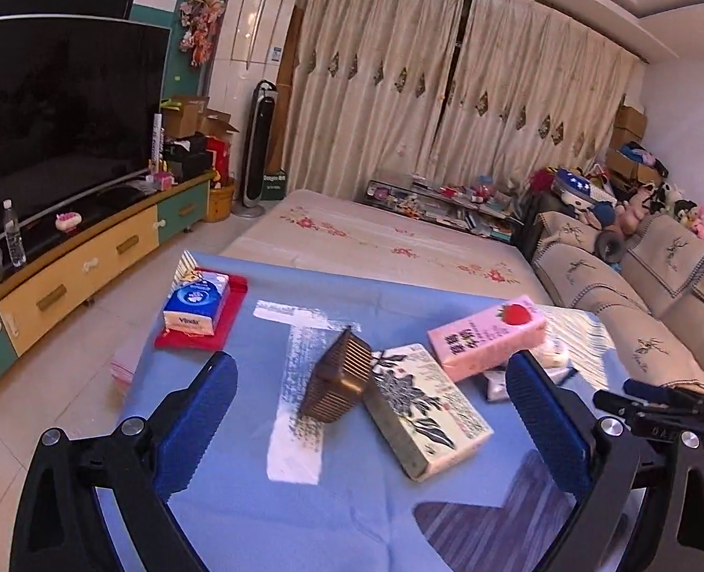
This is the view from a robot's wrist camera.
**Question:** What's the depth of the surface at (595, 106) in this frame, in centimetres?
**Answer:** 198

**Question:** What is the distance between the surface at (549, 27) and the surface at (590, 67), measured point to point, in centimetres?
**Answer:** 50

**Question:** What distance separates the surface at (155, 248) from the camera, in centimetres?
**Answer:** 152

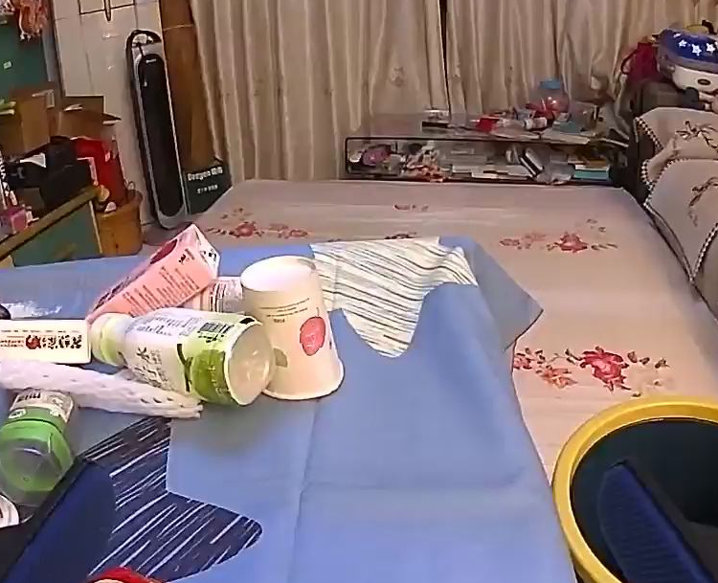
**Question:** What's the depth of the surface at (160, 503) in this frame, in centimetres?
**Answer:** 33

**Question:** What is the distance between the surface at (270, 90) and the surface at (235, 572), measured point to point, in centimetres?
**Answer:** 285

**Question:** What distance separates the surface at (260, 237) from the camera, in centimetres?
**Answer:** 208

